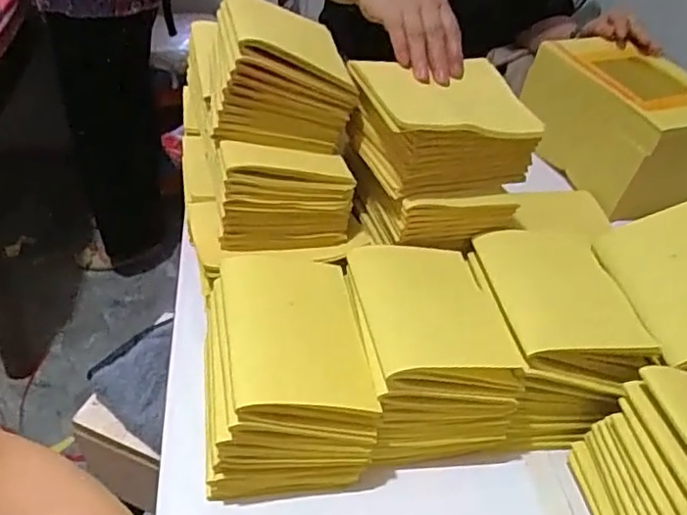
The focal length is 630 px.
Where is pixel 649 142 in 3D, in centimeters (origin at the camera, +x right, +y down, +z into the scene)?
(35.7, -13.4, 74.1)

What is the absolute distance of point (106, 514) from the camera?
0.29 metres

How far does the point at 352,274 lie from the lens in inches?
23.38

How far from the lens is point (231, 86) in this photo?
558mm

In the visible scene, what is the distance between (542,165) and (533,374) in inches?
18.07

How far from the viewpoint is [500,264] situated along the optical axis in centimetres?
65.4

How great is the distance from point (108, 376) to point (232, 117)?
39.5 cm

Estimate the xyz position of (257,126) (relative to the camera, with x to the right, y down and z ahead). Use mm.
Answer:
(-79, -121, 584)

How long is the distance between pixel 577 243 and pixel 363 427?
307 millimetres

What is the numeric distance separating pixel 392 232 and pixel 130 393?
41.0 centimetres

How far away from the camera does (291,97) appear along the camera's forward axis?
57.2cm

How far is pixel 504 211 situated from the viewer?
61.6 cm

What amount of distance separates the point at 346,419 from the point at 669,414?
235 mm

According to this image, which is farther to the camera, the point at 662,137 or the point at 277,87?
the point at 662,137

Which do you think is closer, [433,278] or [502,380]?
[502,380]

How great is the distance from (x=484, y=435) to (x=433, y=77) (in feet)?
1.12

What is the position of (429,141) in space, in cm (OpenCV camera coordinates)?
(7.5, -10.0, 54.9)

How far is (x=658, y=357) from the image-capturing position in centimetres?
50.9

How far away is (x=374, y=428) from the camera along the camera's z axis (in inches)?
18.67

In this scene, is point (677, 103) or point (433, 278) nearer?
point (433, 278)

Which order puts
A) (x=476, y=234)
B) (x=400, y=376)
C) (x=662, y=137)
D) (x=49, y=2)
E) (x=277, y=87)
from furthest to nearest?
(x=49, y=2) → (x=662, y=137) → (x=476, y=234) → (x=277, y=87) → (x=400, y=376)

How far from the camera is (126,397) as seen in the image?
2.590 feet

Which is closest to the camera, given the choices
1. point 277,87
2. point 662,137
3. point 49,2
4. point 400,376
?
point 400,376
